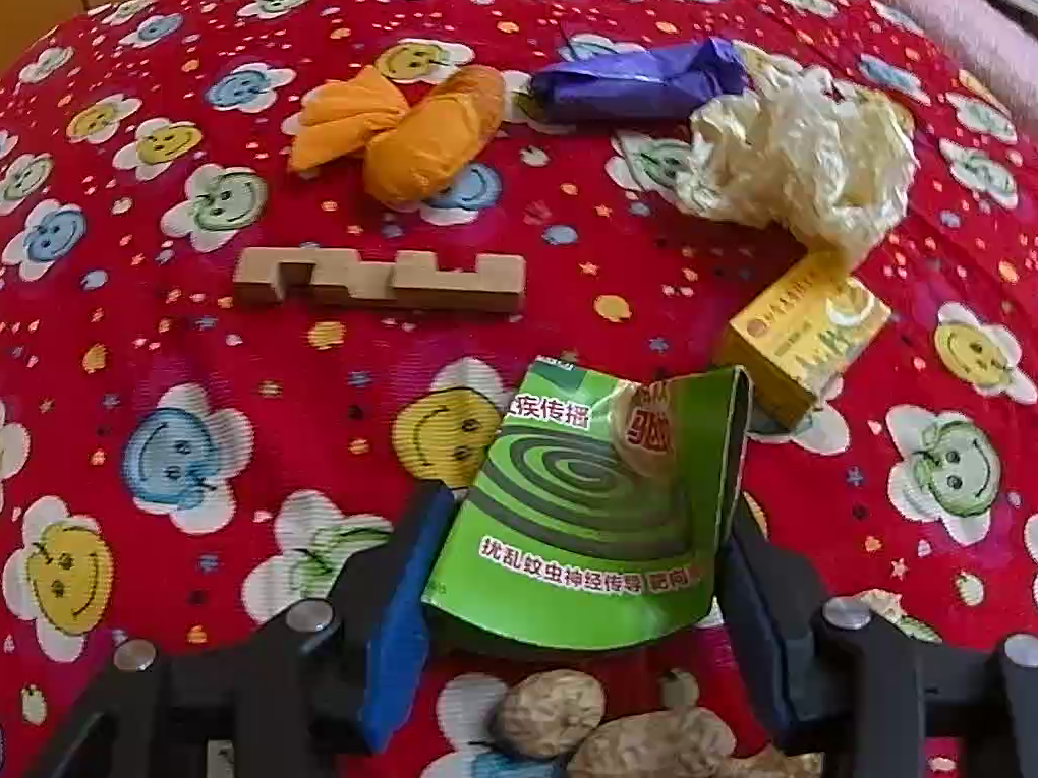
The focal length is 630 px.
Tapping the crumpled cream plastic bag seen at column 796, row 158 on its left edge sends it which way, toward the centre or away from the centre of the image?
away from the centre
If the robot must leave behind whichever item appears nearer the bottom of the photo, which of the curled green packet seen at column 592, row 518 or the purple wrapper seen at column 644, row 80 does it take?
the purple wrapper
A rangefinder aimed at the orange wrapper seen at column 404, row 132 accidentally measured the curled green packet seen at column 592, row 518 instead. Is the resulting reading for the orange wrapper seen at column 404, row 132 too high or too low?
too low
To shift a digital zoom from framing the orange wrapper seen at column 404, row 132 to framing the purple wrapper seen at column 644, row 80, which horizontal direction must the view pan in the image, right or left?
right
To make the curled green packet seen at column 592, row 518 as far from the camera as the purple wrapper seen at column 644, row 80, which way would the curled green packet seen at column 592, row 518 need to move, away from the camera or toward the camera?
away from the camera
